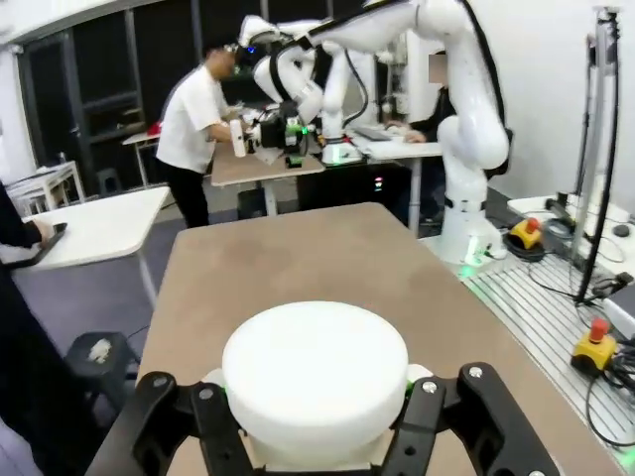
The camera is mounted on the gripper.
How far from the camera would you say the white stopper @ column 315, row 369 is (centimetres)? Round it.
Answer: I'd estimate 9 centimetres.
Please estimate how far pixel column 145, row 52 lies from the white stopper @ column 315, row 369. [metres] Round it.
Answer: Roughly 4.55 metres in a straight line.
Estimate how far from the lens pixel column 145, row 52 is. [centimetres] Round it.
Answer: I'd estimate 347 centimetres.
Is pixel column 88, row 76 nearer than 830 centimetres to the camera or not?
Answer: yes
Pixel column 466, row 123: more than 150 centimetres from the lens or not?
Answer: no
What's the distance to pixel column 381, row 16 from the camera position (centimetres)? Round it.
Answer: 68 centimetres, roughly.
